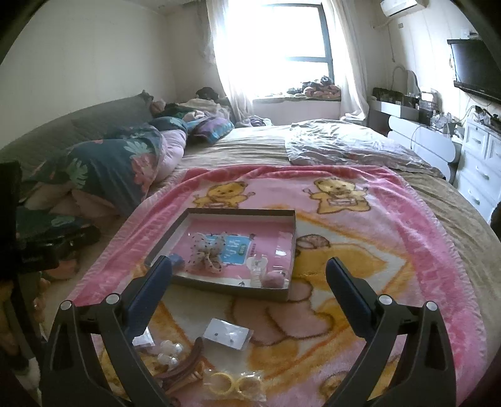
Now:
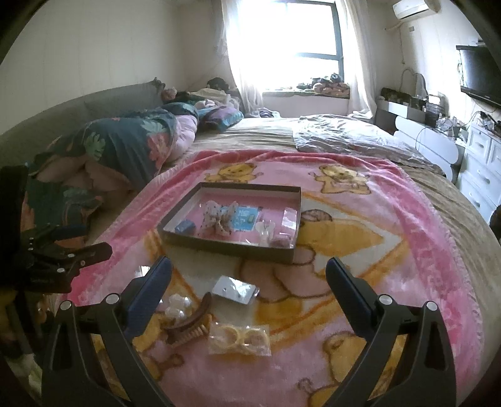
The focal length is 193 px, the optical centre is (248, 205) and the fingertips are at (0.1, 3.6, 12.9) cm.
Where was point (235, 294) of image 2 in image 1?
[227, 339]
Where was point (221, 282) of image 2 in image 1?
[212, 325]
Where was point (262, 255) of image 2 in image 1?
[255, 293]
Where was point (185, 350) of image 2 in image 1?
[181, 395]
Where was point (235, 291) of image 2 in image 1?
[227, 336]
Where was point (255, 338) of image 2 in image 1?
[249, 384]
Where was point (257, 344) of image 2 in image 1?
[252, 391]
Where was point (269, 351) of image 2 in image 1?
[264, 396]
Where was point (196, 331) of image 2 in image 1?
[190, 377]
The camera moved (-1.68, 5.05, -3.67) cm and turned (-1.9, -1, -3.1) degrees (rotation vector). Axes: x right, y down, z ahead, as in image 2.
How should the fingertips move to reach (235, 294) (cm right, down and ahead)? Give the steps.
Match in image 1: (227, 339)
Lens distortion: too large to triangulate
Depth ≈ 28.1 cm
Right of the camera ≈ -2.1 cm
Down from the camera ≈ 14.0 cm
From the fingertips = (right, down, depth) - fingertips = (-2.1, 14.0, 28.1) - (0.1, 3.6, 12.9) = (-2.2, 10.4, 15.2) cm
If I closed now, would that point be between the fingertips? no
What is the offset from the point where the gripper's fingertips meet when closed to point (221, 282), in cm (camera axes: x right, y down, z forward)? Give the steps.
Match in image 1: (212, 325)
Lens distortion: too large to triangulate
Depth ≈ 30.4 cm
Right of the camera ≈ -4.5 cm
Down from the camera ≈ 12.9 cm
From the fingertips = (right, down, depth) - fingertips = (-4.5, 12.9, 30.4) - (0.1, 3.6, 12.9) = (-4.6, 9.3, 17.5) cm
If I closed now, would that point be between the fingertips? no
